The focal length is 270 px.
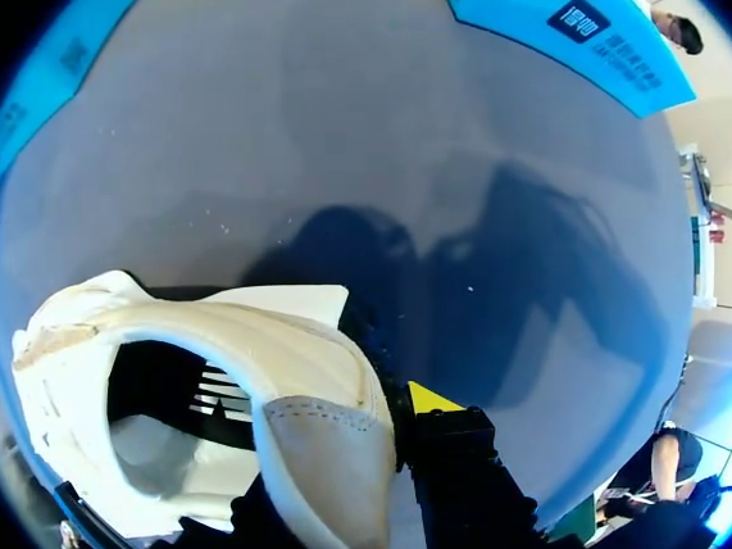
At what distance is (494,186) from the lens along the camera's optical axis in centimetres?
16.2

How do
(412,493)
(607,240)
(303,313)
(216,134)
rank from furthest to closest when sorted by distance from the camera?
1. (607,240)
2. (412,493)
3. (216,134)
4. (303,313)

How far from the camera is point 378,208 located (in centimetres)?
15.2

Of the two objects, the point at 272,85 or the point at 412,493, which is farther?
the point at 412,493

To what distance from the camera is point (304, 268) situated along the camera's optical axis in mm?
147

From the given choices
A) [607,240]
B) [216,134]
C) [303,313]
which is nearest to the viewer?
[303,313]

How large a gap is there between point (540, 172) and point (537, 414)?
0.20 meters

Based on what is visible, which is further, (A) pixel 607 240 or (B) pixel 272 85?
(A) pixel 607 240

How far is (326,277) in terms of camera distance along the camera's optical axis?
0.15 meters

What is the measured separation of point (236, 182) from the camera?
139mm

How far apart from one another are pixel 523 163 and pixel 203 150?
22.2 cm

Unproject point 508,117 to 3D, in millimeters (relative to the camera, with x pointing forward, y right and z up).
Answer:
(163, 108, 124)

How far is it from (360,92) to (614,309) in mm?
306

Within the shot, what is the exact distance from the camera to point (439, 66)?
0.504 feet

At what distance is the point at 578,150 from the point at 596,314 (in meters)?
0.16

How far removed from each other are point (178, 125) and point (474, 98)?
0.695 ft

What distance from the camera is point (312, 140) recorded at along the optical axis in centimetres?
14.5

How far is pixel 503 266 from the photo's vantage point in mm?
165

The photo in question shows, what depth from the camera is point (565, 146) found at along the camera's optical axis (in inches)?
6.80

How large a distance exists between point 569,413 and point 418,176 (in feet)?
0.86

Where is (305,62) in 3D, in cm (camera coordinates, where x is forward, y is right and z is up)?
(14.1, -4.4, 14.6)

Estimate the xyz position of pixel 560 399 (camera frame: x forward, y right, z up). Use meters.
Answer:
(0.181, 0.178, -0.115)

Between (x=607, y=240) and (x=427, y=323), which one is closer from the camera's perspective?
(x=427, y=323)
